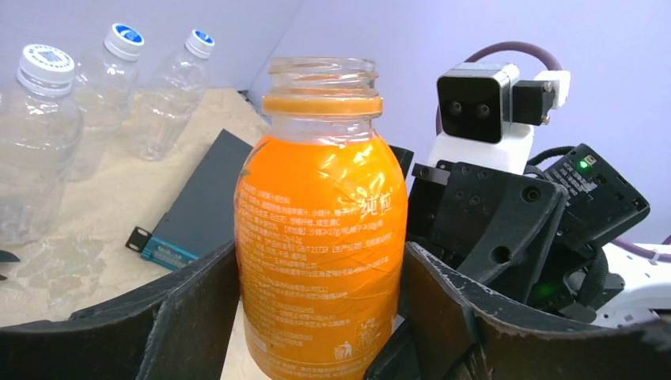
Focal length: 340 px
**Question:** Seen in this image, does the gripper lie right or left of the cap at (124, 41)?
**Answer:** right

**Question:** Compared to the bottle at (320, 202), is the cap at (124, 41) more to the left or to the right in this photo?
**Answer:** left

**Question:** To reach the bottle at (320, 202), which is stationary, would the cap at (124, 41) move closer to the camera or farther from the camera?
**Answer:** closer

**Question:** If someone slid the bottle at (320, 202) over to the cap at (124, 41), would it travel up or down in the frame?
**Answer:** up

